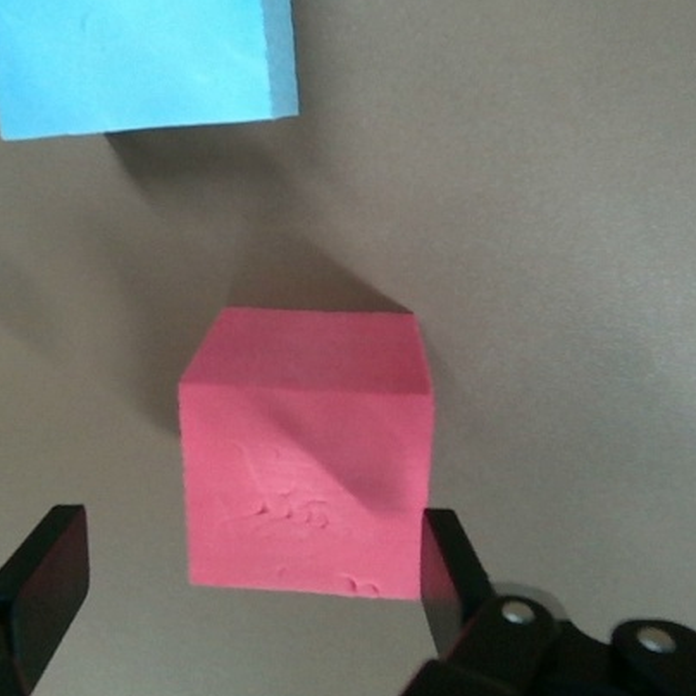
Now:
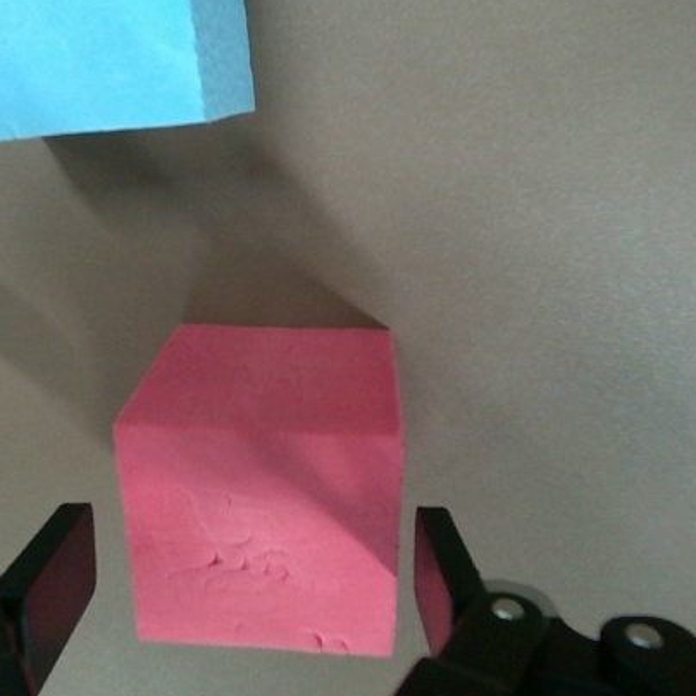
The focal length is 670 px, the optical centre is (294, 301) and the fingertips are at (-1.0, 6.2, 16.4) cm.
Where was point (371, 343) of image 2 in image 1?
[398, 324]
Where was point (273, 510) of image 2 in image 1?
[316, 462]
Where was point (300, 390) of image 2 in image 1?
[339, 360]
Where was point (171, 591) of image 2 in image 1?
[222, 538]
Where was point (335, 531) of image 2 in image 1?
[371, 483]
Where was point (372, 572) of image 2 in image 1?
[403, 521]
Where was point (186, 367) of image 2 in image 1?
[235, 341]
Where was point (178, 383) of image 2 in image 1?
[230, 352]
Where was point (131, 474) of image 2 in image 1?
[191, 429]
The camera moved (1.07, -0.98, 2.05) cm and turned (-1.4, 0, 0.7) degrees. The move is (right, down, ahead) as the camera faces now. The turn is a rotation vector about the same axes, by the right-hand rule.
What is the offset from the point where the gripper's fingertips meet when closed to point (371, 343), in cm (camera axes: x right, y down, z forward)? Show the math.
In image 1: (398, 324)
Lens distortion: small
Corrected for the turn = (398, 324) rotated by (1.4, 0, -0.7) degrees = (398, 306)
Disparity in y = 306 - 343 = -37 px
Pixels from centre = 306 - 301 = 5 px
Depth = (focal length * move down - pixels from centre * move ahead) / disparity = (670 * (-0.98) - 5 * 2.05) / (-37) = (-656.6 - 10.25) / (-37) = -666.85 / (-37) = 18.0 cm
Right of the camera = (x - centre x) * depth / focal length = (371 - 294) * 18.0 / 670 = 2.1 cm
Down from the camera = (y - centre y) * depth / focal length = (343 - 301) * 18.0 / 670 = 1.1 cm
From the fingertips = (right, down, depth) - fingertips = (2.1, 1.1, 18.0) - (-1.0, 6.2, 16.4) = (3.1, -5.1, 1.6) cm
Between the fingers? no
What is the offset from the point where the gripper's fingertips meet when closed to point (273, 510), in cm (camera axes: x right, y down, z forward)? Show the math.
In image 1: (316, 462)
Lens distortion: small
Corrected for the turn = (316, 462) rotated by (1.4, 0, -0.7) degrees = (318, 445)
Disparity in y = 445 - 510 = -65 px
Pixels from centre = 445 - 301 = 144 px
Depth = (focal length * move down - pixels from centre * move ahead) / disparity = (670 * (-0.98) - 144 * 2.05) / (-65) = (-656.6 - 295.2) / (-65) = -951.8 / (-65) = 14.6 cm
Right of the camera = (x - centre x) * depth / focal length = (273 - 294) * 14.6 / 670 = -0.5 cm
Down from the camera = (y - centre y) * depth / focal length = (510 - 301) * 14.6 / 670 = 4.6 cm
From the fingertips = (right, down, depth) - fingertips = (-0.5, 4.6, 14.6) - (-1.0, 6.2, 16.4) = (0.5, -1.6, -1.8) cm
Between the fingers? no
